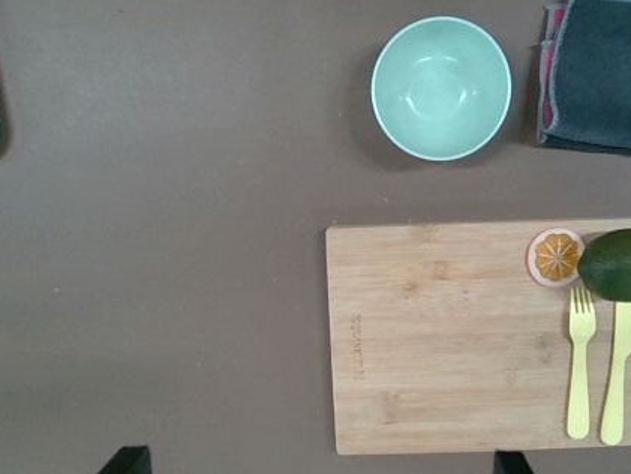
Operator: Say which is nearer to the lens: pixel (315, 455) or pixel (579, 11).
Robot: pixel (579, 11)
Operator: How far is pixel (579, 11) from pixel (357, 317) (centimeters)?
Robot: approx. 35.1 centimeters
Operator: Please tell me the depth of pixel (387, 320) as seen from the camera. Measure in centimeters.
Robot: approx. 57.1 centimeters
